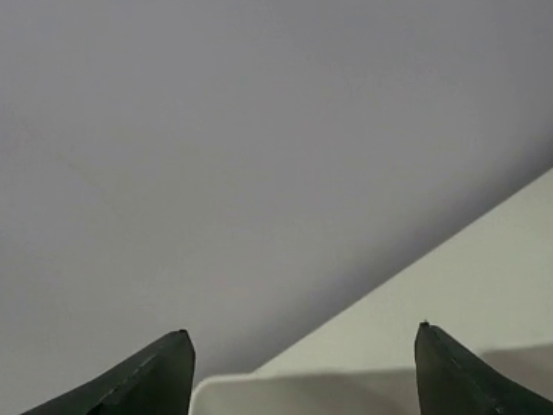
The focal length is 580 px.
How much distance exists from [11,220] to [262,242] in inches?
5.95

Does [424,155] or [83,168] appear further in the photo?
[424,155]

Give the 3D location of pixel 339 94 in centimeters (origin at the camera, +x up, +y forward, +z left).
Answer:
(7.1, 37.7, -4.0)

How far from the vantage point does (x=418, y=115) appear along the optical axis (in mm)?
400

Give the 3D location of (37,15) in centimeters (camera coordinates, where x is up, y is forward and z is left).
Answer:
(9.5, 31.1, 11.9)

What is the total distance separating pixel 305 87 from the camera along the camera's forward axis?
0.368 meters

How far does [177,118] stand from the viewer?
1.149 ft

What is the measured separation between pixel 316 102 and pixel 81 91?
13.8 cm

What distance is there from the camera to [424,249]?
43.9 cm

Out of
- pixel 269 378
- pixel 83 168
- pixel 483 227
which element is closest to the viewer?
pixel 269 378

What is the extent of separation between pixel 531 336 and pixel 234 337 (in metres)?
0.201

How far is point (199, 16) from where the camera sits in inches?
13.22

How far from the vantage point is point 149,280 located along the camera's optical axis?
378 millimetres

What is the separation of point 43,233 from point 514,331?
0.910ft

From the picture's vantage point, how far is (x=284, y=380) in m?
0.187

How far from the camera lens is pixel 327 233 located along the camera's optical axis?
1.338ft

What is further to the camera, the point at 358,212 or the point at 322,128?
the point at 358,212

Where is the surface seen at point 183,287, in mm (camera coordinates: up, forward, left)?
(-53, 386, 61)

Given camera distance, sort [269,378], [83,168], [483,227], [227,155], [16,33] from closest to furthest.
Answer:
[269,378] → [16,33] → [83,168] → [227,155] → [483,227]

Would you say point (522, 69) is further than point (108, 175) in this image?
Yes

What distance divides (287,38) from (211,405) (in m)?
0.231

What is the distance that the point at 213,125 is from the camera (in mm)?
358

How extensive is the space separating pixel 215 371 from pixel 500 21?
31.4 centimetres
